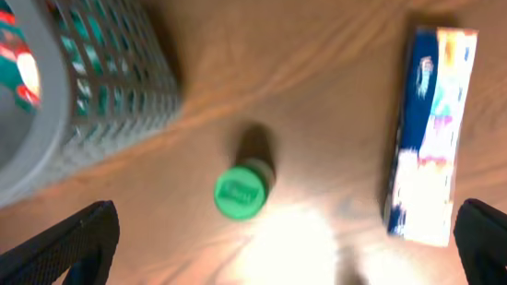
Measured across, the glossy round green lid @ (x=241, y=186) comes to 2.6 inches.
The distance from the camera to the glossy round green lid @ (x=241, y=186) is 14.5 inches.
